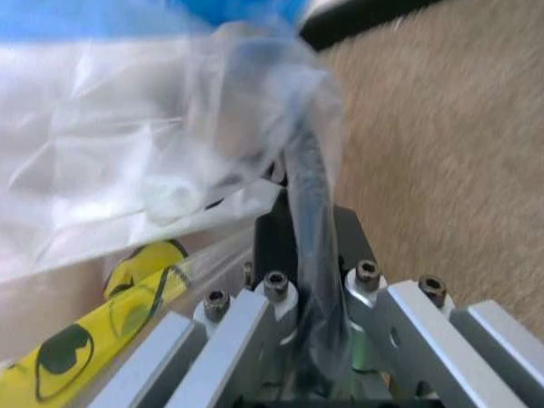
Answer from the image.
Query: Camera distance of the carpet located at <451, 147>? Round it. Tell me briefly.
Result: Estimated at 32 cm.
Query: What distance is there between the spot at pixel <422, 64> and the carpet located at <451, 147>? Round it. Tell me briefly.
Result: 9 cm or so.
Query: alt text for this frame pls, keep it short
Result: Gripper holding clear plastic above a brown surface
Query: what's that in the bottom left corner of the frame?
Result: It's a yellow item with black markings, possibly packaging.
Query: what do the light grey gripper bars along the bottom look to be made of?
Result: They look like metal, probably aluminium.
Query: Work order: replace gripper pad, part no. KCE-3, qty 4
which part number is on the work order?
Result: KCE-3
Query: Does the spot at pixel <347, 1> or the spot at pixel <486, 156> sit farther from the camera? Tell me briefly.
Result: the spot at pixel <347, 1>
Query: Could you check if the spot at pixel <341, 34> is closer to the camera than 92 cm?
Result: yes
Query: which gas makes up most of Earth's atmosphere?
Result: Nitrogen
